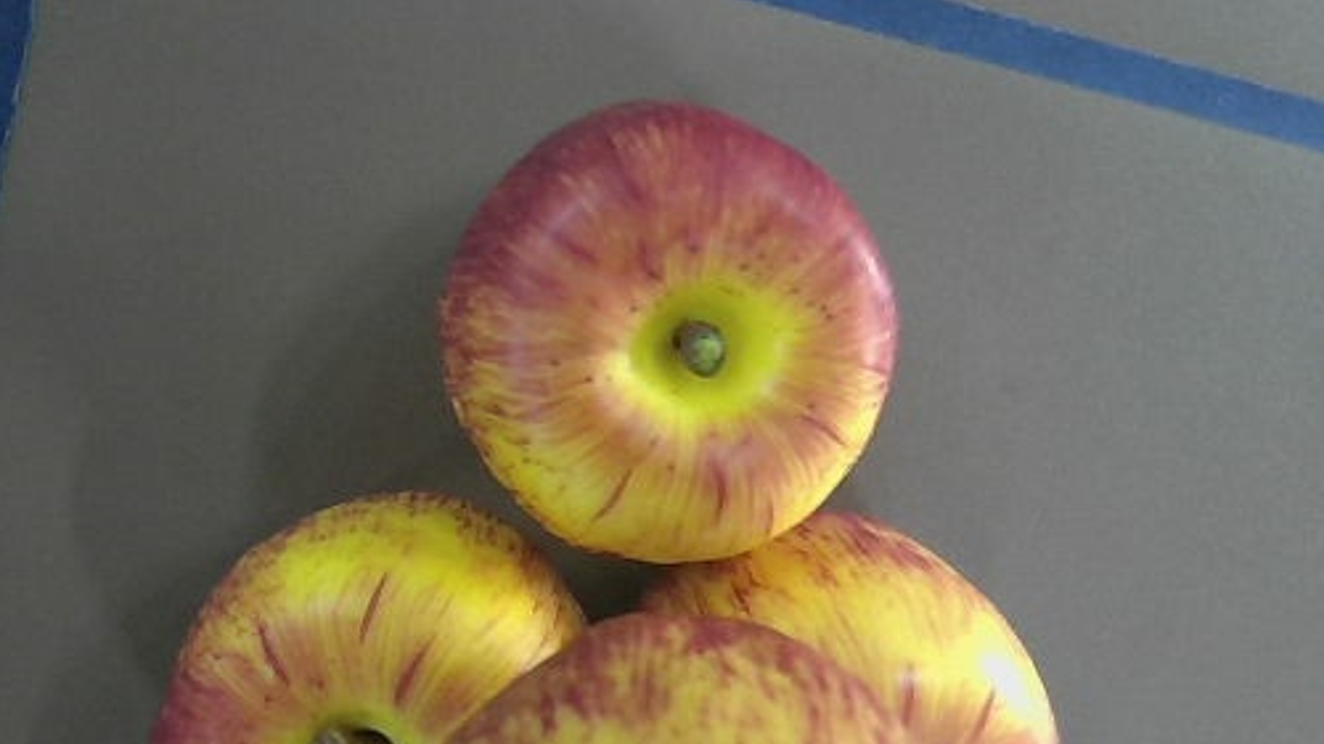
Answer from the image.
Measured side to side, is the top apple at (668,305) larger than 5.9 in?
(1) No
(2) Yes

(1) No

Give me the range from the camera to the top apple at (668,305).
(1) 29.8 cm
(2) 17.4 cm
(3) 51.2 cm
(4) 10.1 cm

(2) 17.4 cm

